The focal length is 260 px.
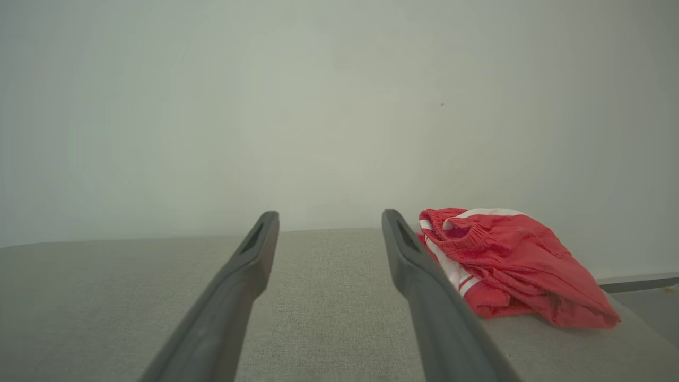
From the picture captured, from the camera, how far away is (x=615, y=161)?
1.913 ft

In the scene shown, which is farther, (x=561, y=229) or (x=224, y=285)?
(x=561, y=229)

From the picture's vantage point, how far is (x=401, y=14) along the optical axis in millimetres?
482

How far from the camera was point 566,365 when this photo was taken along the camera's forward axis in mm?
219

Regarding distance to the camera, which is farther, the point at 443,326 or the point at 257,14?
the point at 257,14

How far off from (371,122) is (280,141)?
0.200 m

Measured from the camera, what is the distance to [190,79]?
513 millimetres

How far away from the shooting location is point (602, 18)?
1.600 ft

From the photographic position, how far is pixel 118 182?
0.589 meters

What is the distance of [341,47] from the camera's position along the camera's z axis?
0.499 meters

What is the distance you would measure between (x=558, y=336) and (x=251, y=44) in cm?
63.9

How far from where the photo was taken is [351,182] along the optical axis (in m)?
0.596

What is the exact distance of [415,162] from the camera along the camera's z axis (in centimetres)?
58.2

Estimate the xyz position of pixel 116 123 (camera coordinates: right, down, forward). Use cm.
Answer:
(-48.3, -19.0, 54.2)

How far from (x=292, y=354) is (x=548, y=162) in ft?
2.205

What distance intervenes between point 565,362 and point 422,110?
47.4 centimetres

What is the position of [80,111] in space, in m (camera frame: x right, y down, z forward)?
(-0.562, -0.215, 0.533)

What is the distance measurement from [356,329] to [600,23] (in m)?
0.752

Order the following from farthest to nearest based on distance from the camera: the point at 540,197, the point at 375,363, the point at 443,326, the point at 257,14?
the point at 540,197
the point at 257,14
the point at 375,363
the point at 443,326

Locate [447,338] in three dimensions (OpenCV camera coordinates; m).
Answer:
(0.025, 0.030, 0.061)

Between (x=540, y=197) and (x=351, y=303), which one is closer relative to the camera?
(x=351, y=303)

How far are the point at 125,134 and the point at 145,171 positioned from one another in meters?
0.086

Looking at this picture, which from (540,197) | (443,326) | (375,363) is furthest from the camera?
(540,197)
